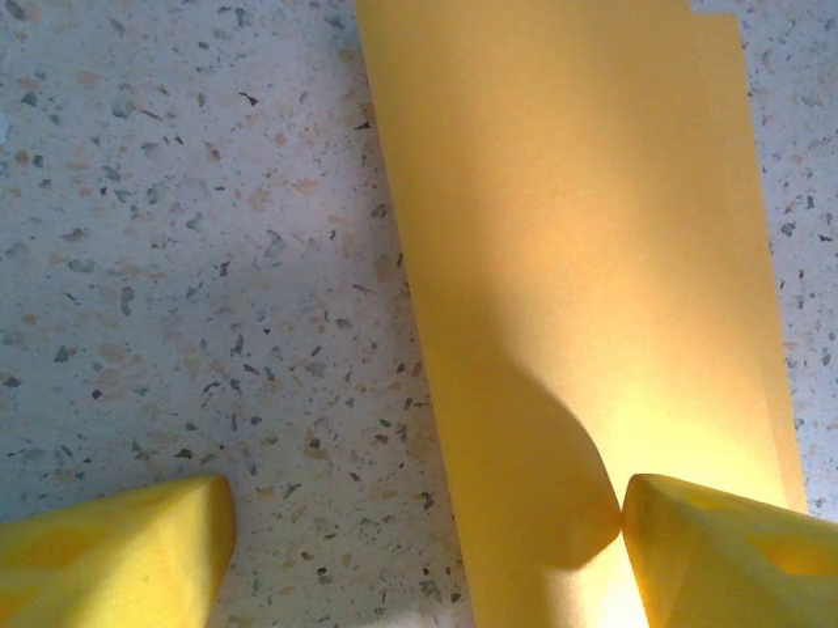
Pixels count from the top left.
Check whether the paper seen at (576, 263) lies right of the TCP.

yes

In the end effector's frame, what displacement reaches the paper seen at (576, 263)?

right 0.029 m, up 0.036 m and forward 0.027 m

